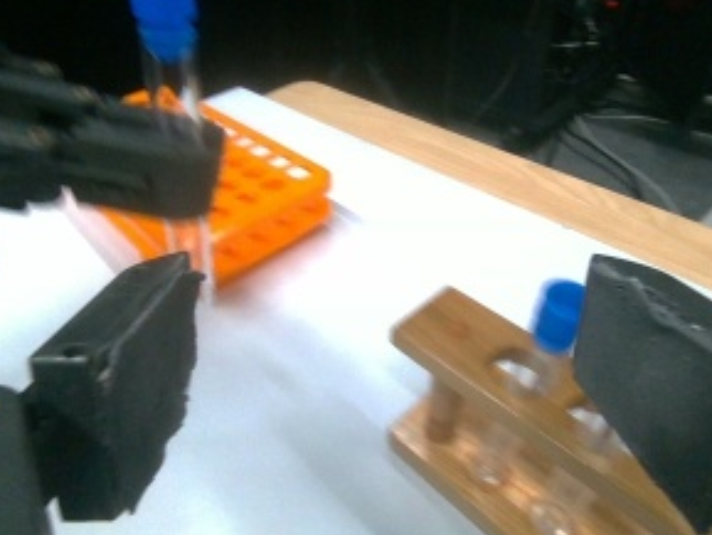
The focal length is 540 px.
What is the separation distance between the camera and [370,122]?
0.571m

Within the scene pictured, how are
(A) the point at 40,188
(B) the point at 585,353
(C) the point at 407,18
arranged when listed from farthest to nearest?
(C) the point at 407,18 > (A) the point at 40,188 > (B) the point at 585,353

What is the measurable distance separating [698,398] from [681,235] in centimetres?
39.3

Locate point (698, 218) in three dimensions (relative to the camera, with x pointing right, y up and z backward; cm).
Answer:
(88.8, 12.9, -142.5)

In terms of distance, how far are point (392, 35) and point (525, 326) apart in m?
1.417

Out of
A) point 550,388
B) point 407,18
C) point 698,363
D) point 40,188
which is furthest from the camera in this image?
point 407,18

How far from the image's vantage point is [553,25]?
1.411m

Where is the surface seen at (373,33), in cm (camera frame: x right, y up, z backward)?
(4.9, 69.0, -156.7)

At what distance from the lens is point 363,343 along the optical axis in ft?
1.024

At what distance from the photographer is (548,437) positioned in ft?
0.554

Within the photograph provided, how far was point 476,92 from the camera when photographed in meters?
1.538

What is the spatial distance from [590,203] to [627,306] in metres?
0.393

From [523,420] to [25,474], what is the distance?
152mm

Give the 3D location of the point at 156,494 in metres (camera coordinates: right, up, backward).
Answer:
(-0.093, -0.106, -0.246)

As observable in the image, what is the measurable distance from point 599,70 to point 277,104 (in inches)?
64.08

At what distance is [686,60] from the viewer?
1492 mm

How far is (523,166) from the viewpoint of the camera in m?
0.490

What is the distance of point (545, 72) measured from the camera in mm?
1553

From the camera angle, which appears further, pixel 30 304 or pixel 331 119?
pixel 331 119

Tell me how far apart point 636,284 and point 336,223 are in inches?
12.82

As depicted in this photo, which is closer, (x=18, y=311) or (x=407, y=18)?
(x=18, y=311)

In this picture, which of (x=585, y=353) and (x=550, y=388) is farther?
(x=550, y=388)

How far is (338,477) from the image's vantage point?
0.822ft
